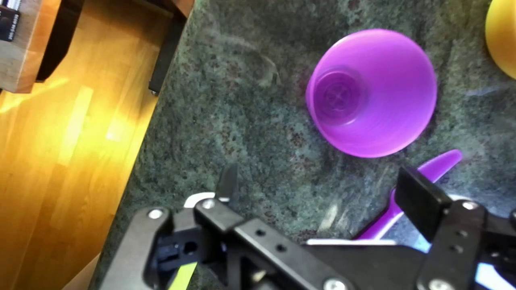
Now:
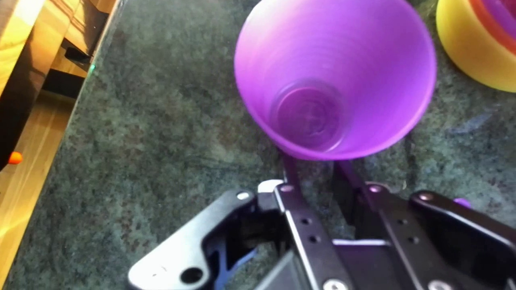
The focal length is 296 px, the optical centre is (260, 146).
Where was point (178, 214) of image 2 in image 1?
[263, 133]
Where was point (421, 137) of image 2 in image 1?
[445, 103]
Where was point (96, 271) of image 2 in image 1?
[203, 164]
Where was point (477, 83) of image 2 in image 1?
[498, 68]
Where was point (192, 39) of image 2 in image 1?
out of view
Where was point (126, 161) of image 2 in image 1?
[227, 90]
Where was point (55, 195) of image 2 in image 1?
[173, 108]
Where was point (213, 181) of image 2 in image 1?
[290, 114]
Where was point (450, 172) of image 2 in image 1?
[456, 131]
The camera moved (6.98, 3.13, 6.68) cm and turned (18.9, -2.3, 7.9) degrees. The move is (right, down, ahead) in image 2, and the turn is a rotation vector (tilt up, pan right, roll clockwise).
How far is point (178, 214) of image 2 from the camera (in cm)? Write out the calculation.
Match in image 1: (263, 133)
Lens distortion: small
With the camera's turn undone = (263, 133) rotated by (-18.9, 2.3, -7.9) degrees = (280, 232)
Shift in x = 280 - 178 = 102 px
Pixels from centre = 280 - 260 = 20 px
Depth = (focal length × move right - pixels from centre × move ahead) / shift = (296 × 6.98 - 20 × 6.68) / 102 = (2066.08 - 133.6) / 102 = 1932.48 / 102 = 18.9 cm
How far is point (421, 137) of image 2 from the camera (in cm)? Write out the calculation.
Match in image 1: (445, 103)
Lens distortion: small
With the camera's turn undone = (445, 103) rotated by (-18.9, 2.3, -7.9) degrees = (459, 175)
Shift in x = 459 - 421 = 38 px
Pixels from centre = 459 - 260 = 199 px
Depth = (focal length × move right - pixels from centre × move ahead) / shift = (296 × 6.98 - 199 × 6.68) / 38 = (2066.08 - 1329.32) / 38 = 736.76 / 38 = 19.4 cm
